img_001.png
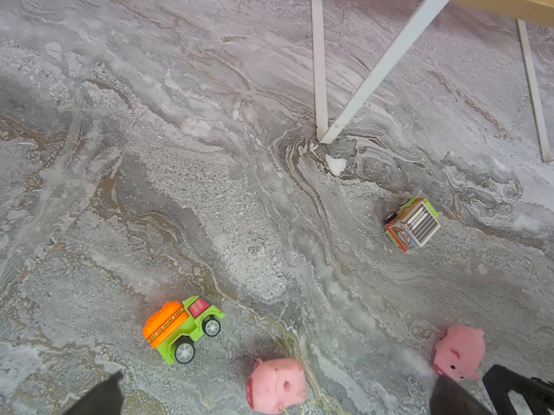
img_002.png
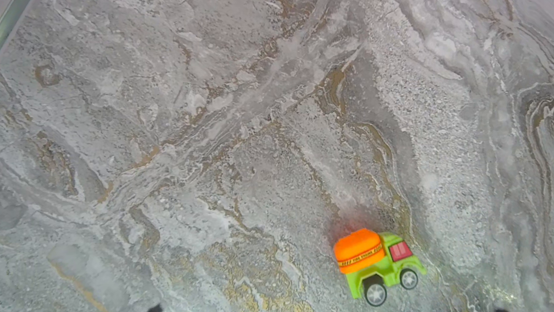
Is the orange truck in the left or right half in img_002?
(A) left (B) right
(B) right
